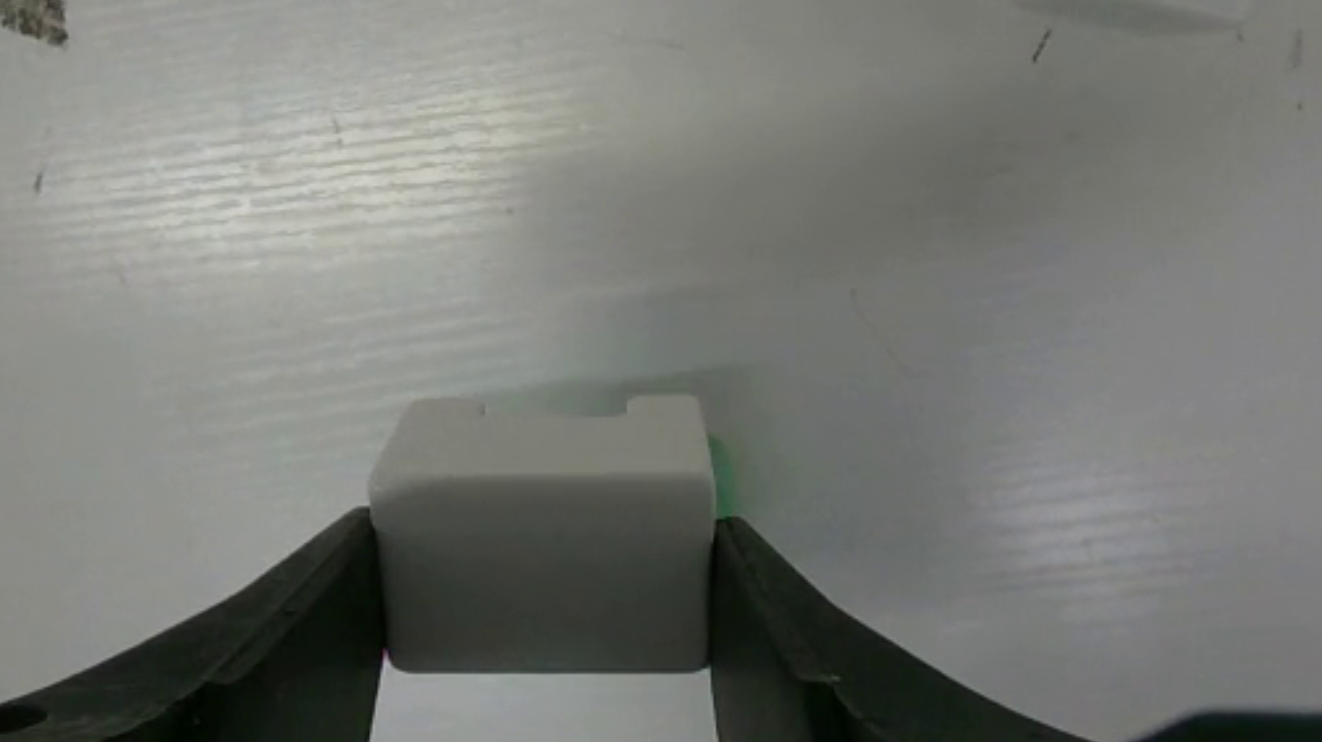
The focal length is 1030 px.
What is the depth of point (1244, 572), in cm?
22.0
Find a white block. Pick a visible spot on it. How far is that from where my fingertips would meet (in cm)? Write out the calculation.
Where the fingertips would meet: at (546, 541), depth ≈ 14.9 cm
White block: at (544, 541), depth ≈ 13.5 cm
Forward = object depth - fingertip depth = 13.5 - 14.9 = -1.4 cm
Right of the fingertips ≈ 0.0 cm
Down from the fingertips ≈ -0.2 cm
Total distance = √(forward² + right² + down²) = √((-1.4)² + 0.0² + (-0.2)²) = 1.4 cm
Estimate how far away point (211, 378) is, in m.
0.223
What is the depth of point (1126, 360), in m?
0.209
